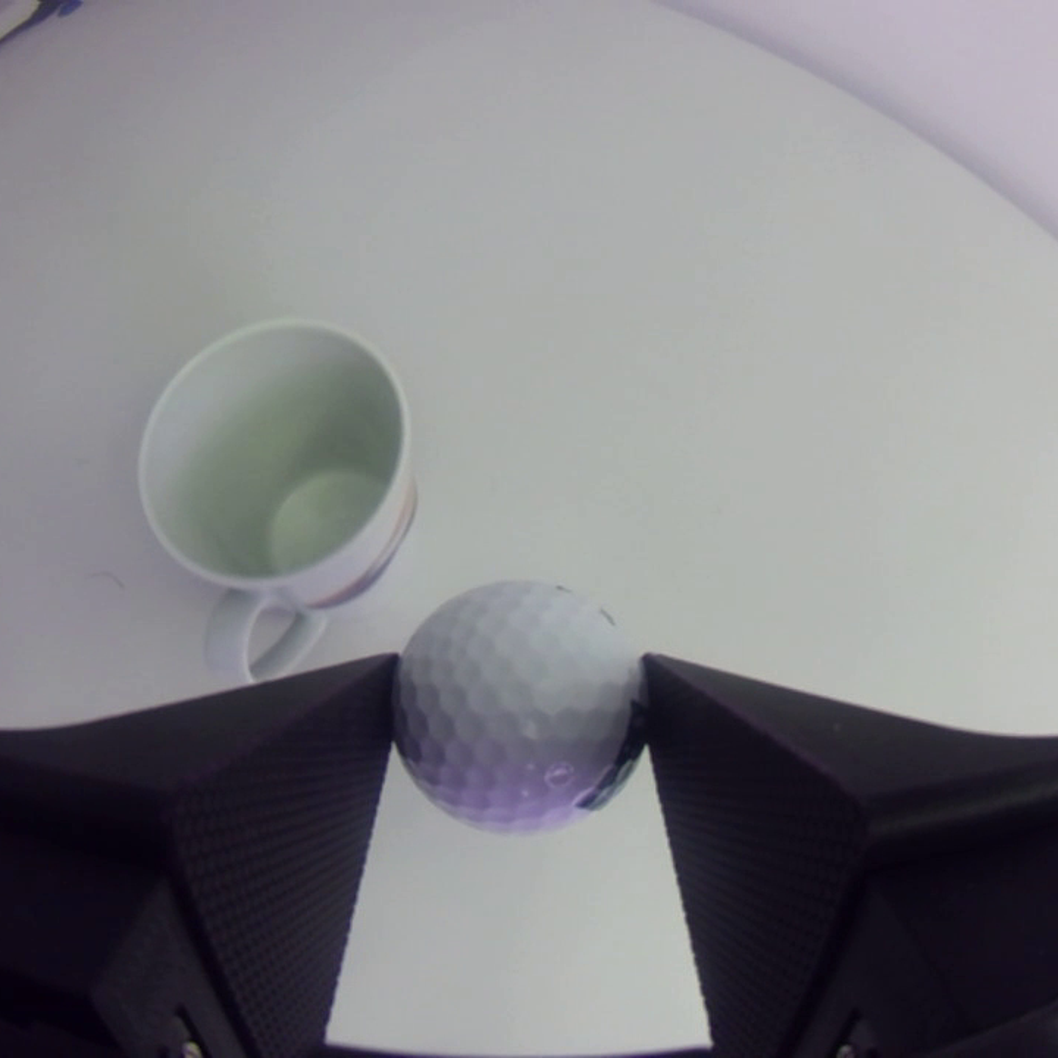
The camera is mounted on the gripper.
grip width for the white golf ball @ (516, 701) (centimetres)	4.9
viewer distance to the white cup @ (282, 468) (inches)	9.8
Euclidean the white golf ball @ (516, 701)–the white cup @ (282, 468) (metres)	0.166
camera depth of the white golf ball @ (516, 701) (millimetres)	118
